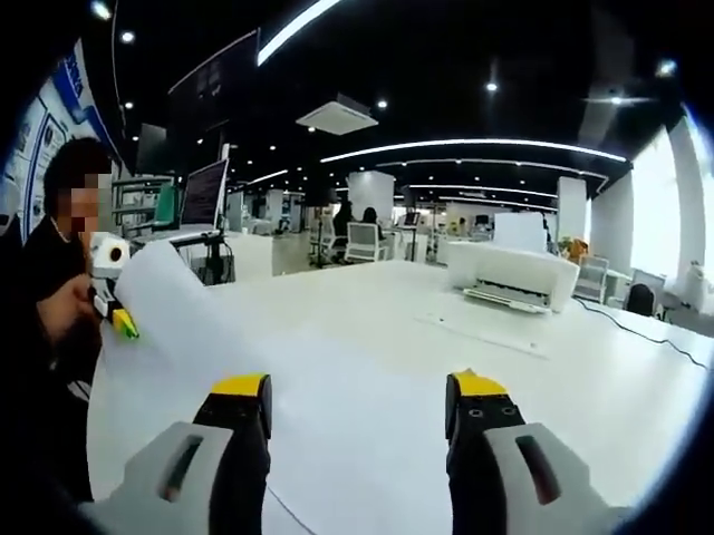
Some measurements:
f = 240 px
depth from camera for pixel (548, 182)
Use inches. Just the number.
158.9
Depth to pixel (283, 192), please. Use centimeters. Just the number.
494.9
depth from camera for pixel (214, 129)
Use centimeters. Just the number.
59.8
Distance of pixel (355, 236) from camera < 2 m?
nope
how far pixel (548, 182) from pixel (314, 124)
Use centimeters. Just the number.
542.7
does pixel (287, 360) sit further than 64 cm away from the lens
nope
